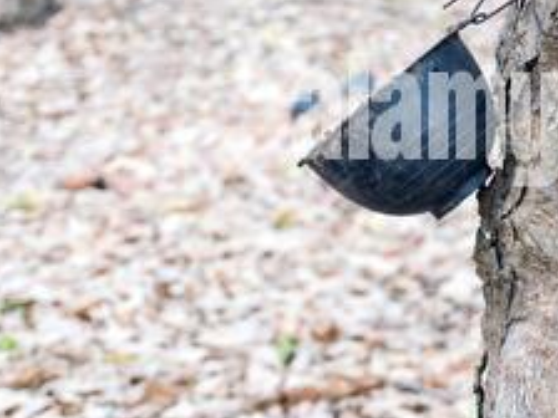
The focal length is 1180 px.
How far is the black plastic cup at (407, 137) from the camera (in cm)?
187.3
